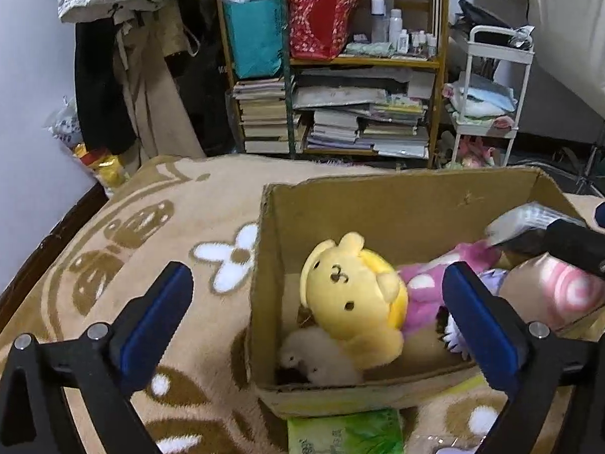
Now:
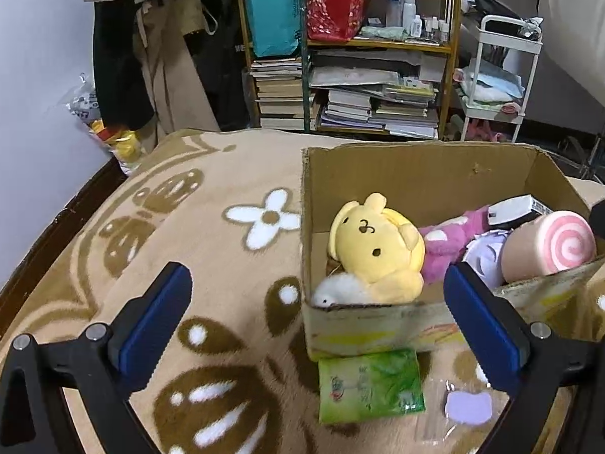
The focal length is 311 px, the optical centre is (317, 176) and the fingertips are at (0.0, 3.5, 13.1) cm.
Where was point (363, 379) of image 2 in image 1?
[337, 443]
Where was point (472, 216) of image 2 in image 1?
[464, 252]
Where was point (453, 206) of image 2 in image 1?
[443, 239]
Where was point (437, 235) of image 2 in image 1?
[422, 282]
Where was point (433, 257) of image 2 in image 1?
[418, 306]
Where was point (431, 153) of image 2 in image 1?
[415, 183]
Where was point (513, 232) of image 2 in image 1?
[512, 273]
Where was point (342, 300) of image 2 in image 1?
[310, 358]
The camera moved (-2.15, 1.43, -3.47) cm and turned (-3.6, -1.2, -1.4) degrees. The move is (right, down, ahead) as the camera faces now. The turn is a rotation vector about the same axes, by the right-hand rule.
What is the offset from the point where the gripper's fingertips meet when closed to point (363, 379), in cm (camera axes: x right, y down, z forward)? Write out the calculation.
Same point in image 1: (337, 443)
Lens distortion: too large to triangulate
Depth by eye ≈ 18.7 cm
Right of the camera ≈ 3.3 cm
Down from the camera ≈ 14.6 cm
From the fingertips = (right, down, depth) - fingertips = (3.3, 14.6, 18.7) - (0.0, 3.5, 13.1) = (3.3, 11.1, 5.6) cm
Between the fingers? no
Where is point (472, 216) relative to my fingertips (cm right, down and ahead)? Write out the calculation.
Same point in image 1: (464, 252)
Lens distortion: too large to triangulate
Depth by eye ≈ 26.8 cm
Right of the camera ≈ 14.7 cm
Down from the camera ≈ 3.8 cm
From the fingertips = (right, down, depth) - fingertips = (14.7, 3.8, 26.8) - (0.0, 3.5, 13.1) = (14.7, 0.3, 13.7) cm
Between the fingers? no
